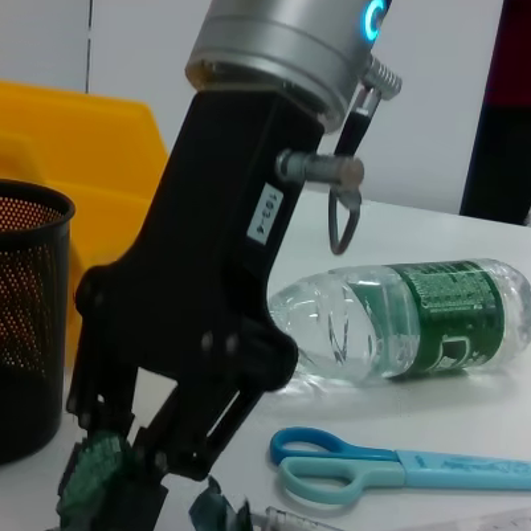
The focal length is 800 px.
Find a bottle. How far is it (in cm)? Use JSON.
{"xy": [404, 319], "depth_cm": 39.9}
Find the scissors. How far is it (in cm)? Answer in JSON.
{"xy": [363, 468], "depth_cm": 33.5}
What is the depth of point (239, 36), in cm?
24.1
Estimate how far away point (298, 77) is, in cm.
23.7
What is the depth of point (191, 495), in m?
0.327
